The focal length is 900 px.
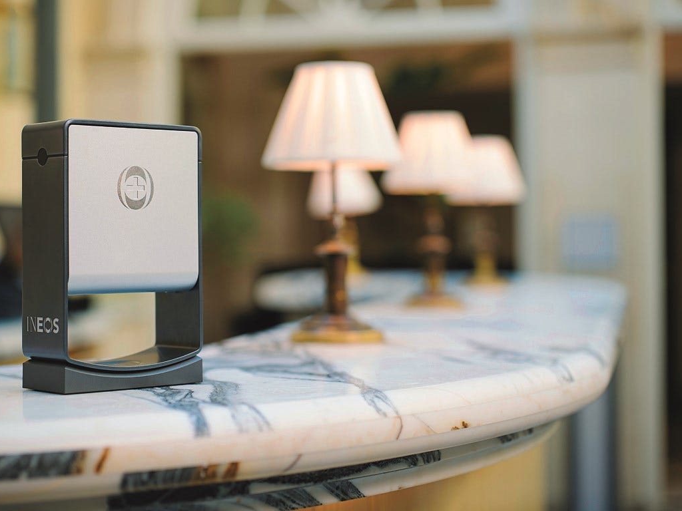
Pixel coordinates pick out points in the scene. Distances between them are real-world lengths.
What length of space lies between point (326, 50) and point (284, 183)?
407 centimetres

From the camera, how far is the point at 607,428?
2.42m

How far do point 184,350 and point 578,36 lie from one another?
162 inches

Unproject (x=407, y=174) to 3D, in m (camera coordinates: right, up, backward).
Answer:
(0.16, 0.20, -2.21)

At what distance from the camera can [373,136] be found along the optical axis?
1.52m

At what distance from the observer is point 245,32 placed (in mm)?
5190

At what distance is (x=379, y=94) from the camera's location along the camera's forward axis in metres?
1.62

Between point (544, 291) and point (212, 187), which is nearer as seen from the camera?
point (544, 291)

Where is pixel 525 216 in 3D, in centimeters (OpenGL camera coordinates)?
(96, 20, -474)

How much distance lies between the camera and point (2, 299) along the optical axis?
300cm

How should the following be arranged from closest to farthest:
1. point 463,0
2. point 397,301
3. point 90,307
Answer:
point 397,301 < point 90,307 < point 463,0

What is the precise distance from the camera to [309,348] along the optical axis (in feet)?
4.71

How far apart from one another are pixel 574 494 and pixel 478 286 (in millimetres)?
995

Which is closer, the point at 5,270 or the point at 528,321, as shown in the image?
the point at 528,321

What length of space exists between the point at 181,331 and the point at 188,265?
9 centimetres

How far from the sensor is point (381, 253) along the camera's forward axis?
28.9 feet

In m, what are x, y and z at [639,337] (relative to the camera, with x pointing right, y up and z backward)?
(1.49, -0.41, -4.60)

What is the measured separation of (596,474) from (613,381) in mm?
264

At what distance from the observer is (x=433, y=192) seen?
2437 millimetres

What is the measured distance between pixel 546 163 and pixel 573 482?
269 cm

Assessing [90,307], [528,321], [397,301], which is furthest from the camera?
[90,307]

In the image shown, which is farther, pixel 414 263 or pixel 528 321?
pixel 414 263

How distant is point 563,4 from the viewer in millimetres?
4710
